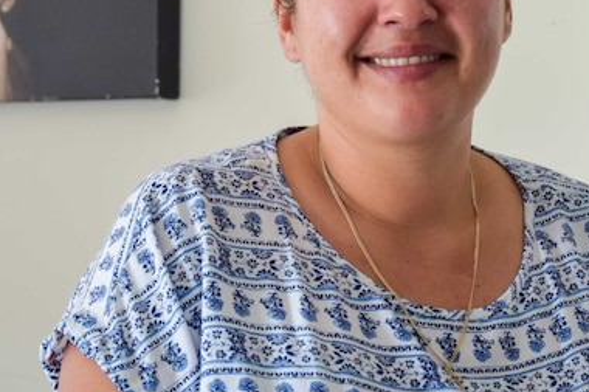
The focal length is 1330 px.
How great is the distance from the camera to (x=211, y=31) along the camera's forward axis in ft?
7.26

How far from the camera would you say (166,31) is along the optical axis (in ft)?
7.30

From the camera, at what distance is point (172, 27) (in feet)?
7.34

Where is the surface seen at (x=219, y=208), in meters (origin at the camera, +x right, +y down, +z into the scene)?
(-0.07, 0.01, 1.21)

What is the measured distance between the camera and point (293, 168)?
1.33m

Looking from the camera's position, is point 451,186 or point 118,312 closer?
point 118,312

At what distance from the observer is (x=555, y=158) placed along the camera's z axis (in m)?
1.89

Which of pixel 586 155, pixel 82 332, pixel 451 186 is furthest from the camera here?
pixel 586 155

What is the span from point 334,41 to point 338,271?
0.71 ft

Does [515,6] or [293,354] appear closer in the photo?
[293,354]

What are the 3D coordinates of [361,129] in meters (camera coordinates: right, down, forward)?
(0.07, -0.06, 1.28)

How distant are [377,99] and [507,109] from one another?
717mm

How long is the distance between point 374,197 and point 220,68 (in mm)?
937

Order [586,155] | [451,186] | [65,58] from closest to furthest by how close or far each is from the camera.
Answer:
[451,186]
[586,155]
[65,58]

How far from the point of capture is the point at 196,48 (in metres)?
2.23

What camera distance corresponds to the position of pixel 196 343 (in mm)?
1138

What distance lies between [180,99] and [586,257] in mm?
1052

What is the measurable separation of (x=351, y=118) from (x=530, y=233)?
232mm

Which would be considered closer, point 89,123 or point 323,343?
point 323,343

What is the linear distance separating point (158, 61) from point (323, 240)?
1032 mm

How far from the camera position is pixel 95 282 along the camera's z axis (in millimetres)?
1188

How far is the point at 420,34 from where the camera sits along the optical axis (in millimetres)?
1231

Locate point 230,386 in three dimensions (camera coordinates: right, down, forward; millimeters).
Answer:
(-53, 158, 1117)
